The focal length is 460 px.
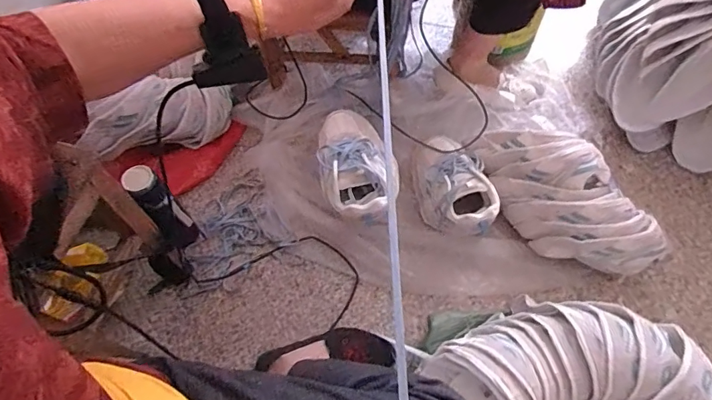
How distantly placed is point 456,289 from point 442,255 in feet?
0.247

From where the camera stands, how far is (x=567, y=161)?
0.871 meters

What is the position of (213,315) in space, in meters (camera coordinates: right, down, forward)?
(-0.279, 0.226, 0.897)

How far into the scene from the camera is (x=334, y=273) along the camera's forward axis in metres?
0.945

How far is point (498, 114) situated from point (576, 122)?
0.195 m

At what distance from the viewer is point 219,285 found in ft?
3.016

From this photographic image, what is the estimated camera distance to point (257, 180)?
3.352 feet

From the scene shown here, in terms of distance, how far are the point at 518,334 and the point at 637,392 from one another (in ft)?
0.606

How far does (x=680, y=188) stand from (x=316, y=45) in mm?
929

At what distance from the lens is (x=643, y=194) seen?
1.035 metres

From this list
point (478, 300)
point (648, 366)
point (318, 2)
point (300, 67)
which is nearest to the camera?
point (318, 2)

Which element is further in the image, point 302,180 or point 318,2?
point 302,180

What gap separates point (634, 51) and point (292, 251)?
2.838ft

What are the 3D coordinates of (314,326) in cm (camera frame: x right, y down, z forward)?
(-8.2, 24.9, 89.9)

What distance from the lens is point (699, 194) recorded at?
1.031 meters

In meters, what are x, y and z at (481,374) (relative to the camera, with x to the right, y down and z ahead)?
(0.203, 0.281, 0.738)

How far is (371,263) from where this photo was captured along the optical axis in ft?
3.096

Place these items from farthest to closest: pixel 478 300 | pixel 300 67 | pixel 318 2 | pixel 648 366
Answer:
pixel 300 67 > pixel 478 300 > pixel 648 366 > pixel 318 2

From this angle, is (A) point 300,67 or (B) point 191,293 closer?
(B) point 191,293

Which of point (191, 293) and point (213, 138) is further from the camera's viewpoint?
point (213, 138)

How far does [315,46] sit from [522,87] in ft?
1.736

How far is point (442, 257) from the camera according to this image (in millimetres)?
954

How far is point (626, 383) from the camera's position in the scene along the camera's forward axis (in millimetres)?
696
